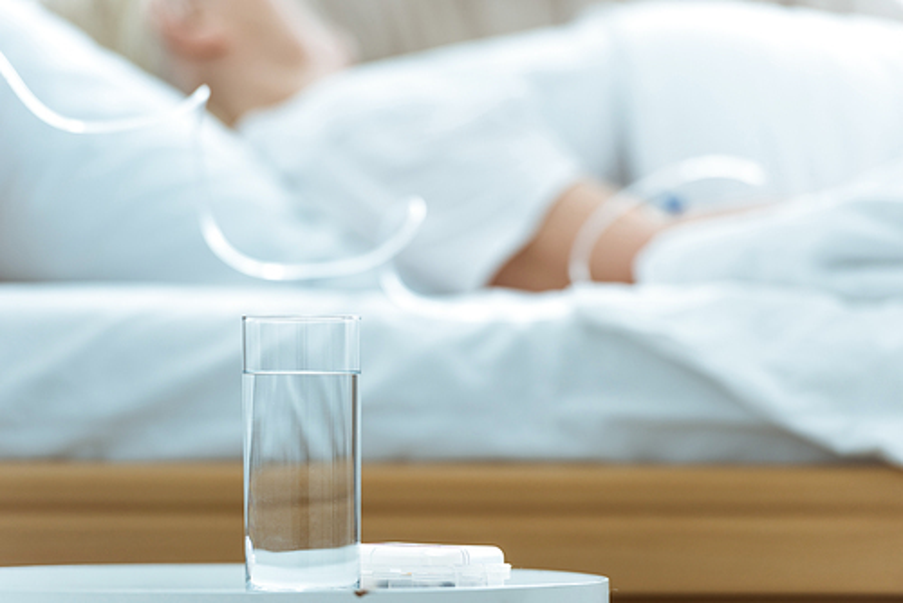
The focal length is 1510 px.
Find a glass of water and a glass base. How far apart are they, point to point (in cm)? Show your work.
Glass of water: at (300, 454), depth ≈ 81.1 cm
Glass base: at (304, 569), depth ≈ 79.8 cm
Difference across the image ≈ 6.0 cm
Depth difference = 81.1 - 79.8 = 1.3 cm
Distance = sqrt(difference across the image^2 + depth difference^2) = sqrt(6.0^2 + 1.3^2) = 6.1 cm
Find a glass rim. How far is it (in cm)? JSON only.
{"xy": [302, 318], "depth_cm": 81.2}
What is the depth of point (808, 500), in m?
1.16
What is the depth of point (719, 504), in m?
1.16
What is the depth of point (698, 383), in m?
1.19
